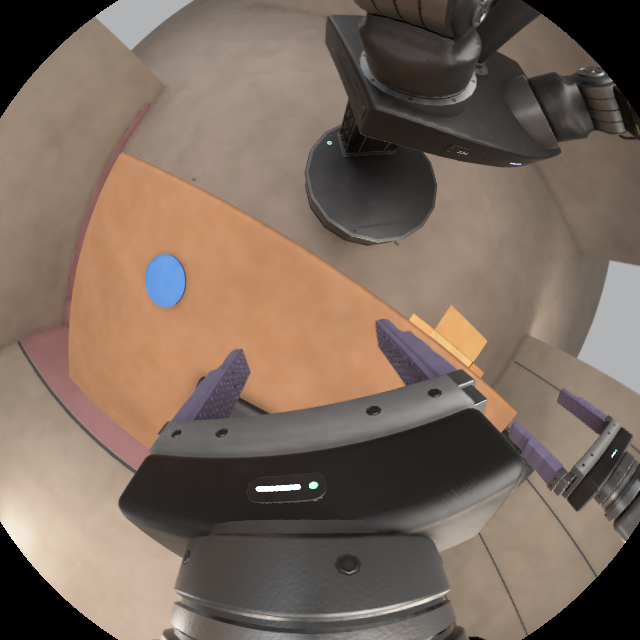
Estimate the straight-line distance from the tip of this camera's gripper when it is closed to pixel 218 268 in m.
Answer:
0.262

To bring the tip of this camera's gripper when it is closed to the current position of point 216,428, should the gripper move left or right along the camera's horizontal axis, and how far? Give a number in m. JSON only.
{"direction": "left", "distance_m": 0.028}

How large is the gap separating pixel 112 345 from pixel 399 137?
2.308 feet

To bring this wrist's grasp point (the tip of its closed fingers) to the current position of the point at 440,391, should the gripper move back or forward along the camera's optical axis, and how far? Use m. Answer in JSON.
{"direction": "back", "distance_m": 0.121}

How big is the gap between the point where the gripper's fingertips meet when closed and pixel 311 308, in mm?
200

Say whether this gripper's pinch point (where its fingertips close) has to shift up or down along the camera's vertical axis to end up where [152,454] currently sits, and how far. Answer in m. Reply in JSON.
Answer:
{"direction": "down", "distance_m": 0.023}

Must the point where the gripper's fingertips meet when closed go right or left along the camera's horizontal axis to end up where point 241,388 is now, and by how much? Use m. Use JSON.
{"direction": "left", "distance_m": 0.051}

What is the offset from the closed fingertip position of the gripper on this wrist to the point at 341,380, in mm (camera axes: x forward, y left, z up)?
(234, -48, -91)

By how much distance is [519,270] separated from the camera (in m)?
1.172

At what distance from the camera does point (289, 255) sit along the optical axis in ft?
1.167

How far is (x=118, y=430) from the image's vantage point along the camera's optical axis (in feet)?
2.993

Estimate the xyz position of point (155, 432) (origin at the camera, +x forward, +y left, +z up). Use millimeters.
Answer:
(449, 443, -303)

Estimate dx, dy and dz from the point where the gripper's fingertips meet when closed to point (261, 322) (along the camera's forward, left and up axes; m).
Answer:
(0.199, 0.092, 0.019)

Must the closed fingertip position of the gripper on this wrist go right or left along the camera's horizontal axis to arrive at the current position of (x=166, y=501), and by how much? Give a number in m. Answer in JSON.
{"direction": "left", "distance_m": 0.032}

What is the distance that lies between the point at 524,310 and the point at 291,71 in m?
2.323

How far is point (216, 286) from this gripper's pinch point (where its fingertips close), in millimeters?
260

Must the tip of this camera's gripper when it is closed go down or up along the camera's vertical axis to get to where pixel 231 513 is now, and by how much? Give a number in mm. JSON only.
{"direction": "down", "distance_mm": 20}

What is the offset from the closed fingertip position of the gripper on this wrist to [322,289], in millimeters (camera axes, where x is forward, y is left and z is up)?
(188, -12, 73)

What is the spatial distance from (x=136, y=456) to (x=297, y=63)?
2.621 m

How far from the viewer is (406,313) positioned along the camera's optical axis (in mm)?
1219
